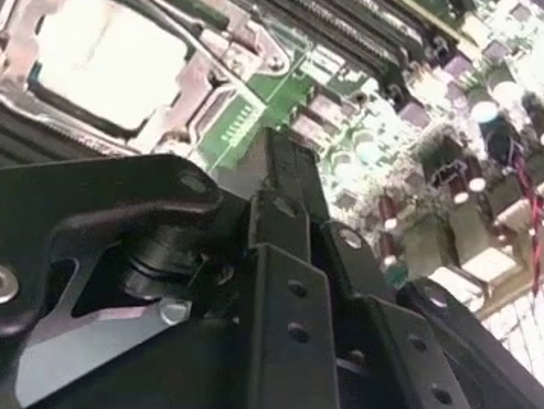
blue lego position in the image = Can't see any blue lego
est. distance the surface at (x=96, y=280) to the surface at (x=92, y=168) = 0.8in
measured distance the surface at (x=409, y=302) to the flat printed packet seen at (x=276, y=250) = Not in view
pixel of the cpu = (x=113, y=61)
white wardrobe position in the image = Not in view
